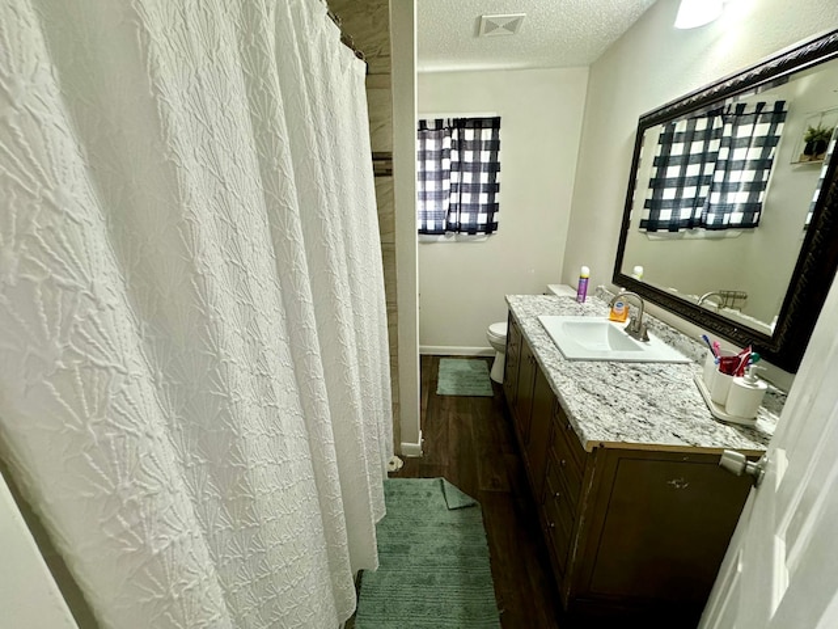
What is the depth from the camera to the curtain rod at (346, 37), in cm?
109.7
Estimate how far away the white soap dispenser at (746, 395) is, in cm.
91.2
